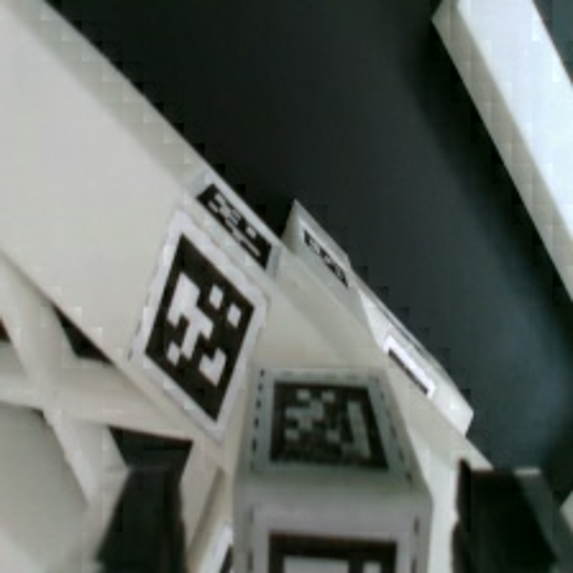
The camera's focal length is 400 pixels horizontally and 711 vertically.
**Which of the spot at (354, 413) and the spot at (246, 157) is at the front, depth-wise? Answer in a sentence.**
The spot at (354, 413) is nearer the lens.

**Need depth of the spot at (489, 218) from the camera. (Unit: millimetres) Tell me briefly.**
Close to 194 millimeters.

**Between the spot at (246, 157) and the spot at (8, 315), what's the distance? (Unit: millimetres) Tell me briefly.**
107 millimeters or so.

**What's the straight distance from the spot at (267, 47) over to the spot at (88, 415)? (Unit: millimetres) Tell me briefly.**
~119 millimeters

